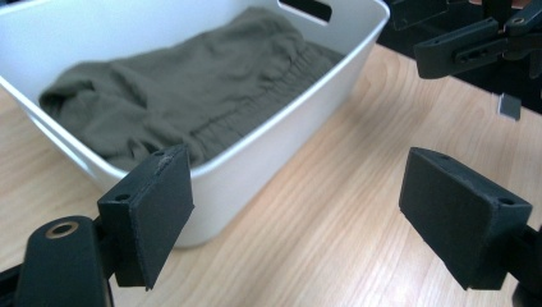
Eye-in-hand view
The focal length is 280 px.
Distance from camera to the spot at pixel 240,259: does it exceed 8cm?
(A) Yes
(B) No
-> (A) Yes
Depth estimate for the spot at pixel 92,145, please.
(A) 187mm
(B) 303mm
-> (A) 187mm
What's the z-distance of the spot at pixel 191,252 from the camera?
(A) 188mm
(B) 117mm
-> (A) 188mm
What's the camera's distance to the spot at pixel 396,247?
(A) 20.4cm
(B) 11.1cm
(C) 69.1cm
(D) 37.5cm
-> (A) 20.4cm
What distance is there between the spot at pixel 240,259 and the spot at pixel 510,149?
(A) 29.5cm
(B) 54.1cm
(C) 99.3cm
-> (A) 29.5cm
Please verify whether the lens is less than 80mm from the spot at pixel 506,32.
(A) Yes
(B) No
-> (B) No
